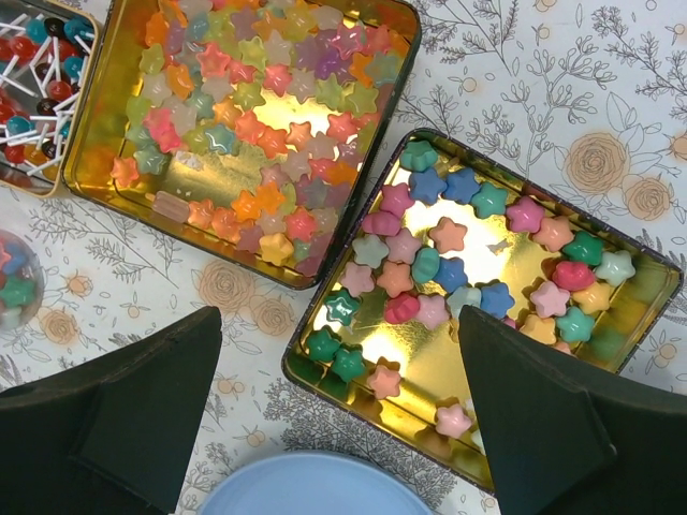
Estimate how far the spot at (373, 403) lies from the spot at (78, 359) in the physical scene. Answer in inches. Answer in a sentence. The vector from the spot at (78, 359) to the spot at (373, 403) has a length of 9.2 inches.
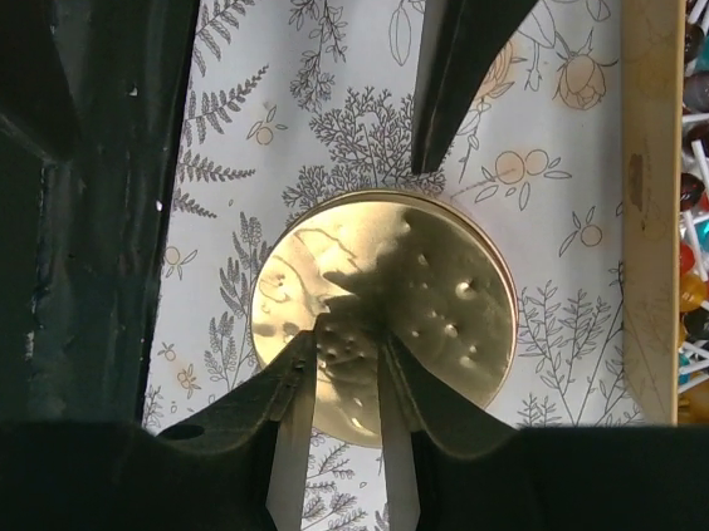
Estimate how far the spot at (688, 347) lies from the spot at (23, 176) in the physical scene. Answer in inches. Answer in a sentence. The vector from the spot at (23, 176) to the spot at (688, 347) has a length of 11.9 inches.
